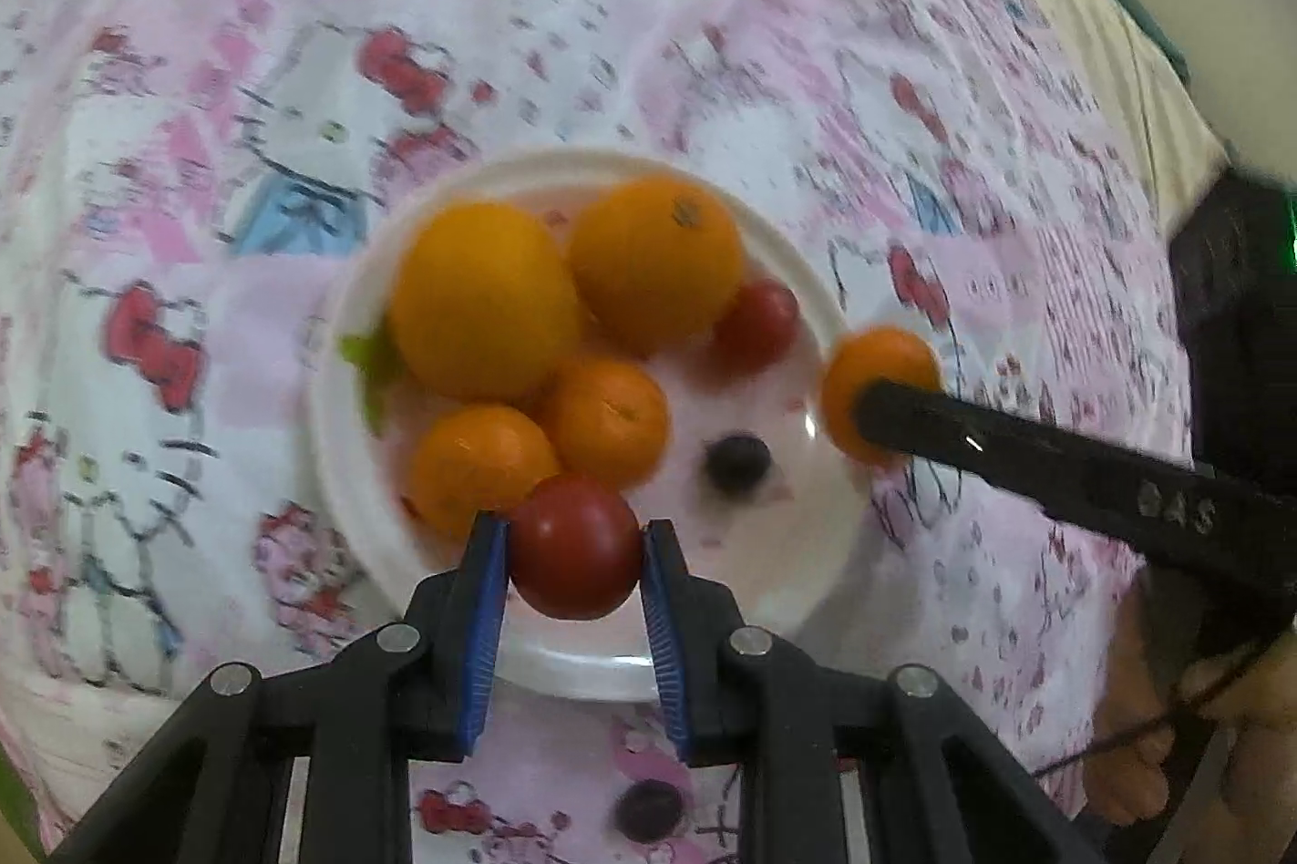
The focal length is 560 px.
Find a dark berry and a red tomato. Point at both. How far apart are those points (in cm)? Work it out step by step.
Dark berry: pixel (737, 463), depth ~ 19.0 cm
Red tomato: pixel (575, 550), depth ~ 11.0 cm
Gap in the image plane ~ 5.8 cm
Depth gap = 19.0 - 11.0 = 8.0 cm
Total distance = sqrt(gap in the image plane**2 + depth gap**2) = sqrt(5.8**2 + 8.0**2) = 9.9 cm
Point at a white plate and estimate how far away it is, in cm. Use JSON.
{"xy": [777, 550], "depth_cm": 18.5}
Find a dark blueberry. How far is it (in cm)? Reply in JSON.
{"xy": [651, 809], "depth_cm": 15.7}
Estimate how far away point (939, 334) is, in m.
0.234
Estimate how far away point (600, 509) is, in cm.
11.6
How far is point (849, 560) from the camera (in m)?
0.194
